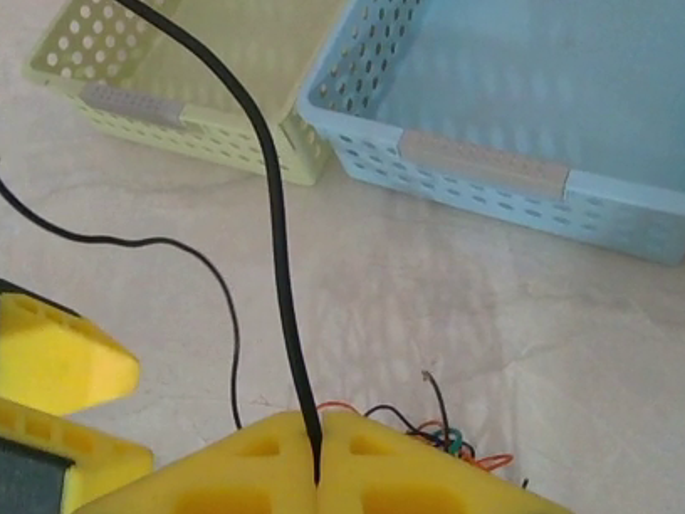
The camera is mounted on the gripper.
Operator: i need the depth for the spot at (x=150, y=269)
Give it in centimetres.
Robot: 42.7
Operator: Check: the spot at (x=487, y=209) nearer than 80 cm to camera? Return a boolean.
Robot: true
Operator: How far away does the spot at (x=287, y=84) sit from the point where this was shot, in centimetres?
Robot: 46.0
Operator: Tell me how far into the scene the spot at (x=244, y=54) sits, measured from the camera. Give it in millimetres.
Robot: 484
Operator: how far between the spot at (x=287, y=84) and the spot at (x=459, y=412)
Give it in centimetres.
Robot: 25.1
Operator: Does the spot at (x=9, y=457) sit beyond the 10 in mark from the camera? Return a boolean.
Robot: false
